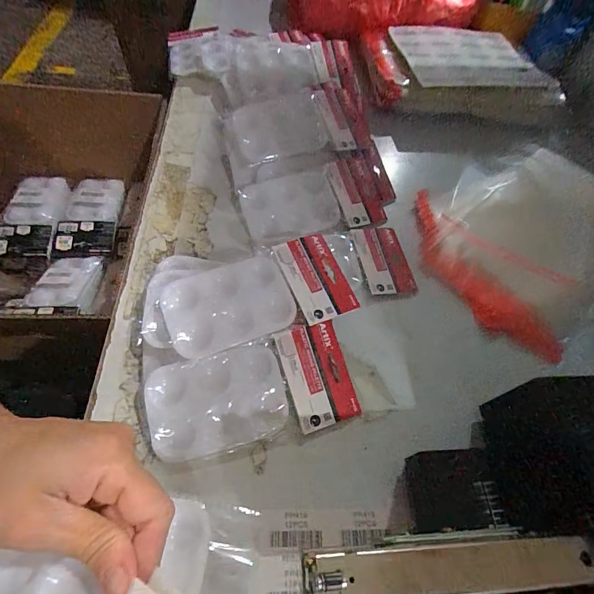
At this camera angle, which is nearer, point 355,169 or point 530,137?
point 355,169

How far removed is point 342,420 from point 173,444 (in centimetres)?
15.8

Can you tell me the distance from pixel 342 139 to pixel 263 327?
0.303m

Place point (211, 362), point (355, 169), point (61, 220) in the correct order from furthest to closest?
point (61, 220) → point (355, 169) → point (211, 362)

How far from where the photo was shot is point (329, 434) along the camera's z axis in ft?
1.127

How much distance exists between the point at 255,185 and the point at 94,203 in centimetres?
40.4

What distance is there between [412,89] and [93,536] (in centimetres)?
66.8

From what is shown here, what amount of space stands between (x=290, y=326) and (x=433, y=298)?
189 mm

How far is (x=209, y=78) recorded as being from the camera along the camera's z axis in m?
0.613

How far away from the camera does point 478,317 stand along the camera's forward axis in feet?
1.389

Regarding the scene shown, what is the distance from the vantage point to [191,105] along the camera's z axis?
0.605m

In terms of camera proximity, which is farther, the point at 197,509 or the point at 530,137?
the point at 530,137

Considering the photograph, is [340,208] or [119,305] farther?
[340,208]

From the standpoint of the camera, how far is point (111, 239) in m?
0.660

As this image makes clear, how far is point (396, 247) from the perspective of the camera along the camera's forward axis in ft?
1.539

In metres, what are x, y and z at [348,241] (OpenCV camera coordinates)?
(0.066, -0.072, 0.462)

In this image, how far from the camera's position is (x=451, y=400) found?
378mm

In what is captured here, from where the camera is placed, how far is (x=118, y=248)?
657mm

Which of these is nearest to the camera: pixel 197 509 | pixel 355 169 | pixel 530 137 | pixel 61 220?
pixel 197 509

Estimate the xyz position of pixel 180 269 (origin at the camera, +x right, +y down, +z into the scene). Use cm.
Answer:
(-12.5, -2.9, 38.3)

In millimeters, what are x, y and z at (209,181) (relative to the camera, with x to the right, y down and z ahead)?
(-125, -165, 510)

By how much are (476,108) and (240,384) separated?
1.943 feet

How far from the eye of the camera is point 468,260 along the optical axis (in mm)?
463
